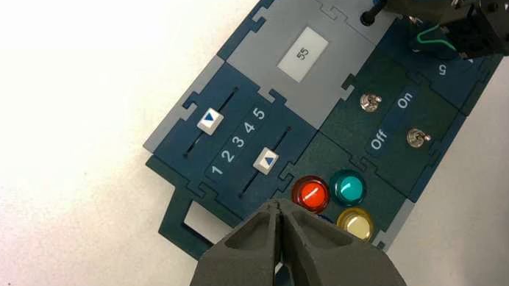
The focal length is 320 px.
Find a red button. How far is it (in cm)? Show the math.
Pixel: (311, 192)
Edge pixels: (295, 184), (328, 201)
Size in the image = sqrt((328 - 295)^2 + (201 - 184)^2) = 37 px
Physical size ≈ 3.1 cm
Depth = focal length * physical size / size in the image = 320 * 3.1 / 37 = 26.8 cm
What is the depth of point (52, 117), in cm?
33.2
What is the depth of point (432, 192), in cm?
38.3
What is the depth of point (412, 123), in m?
0.29
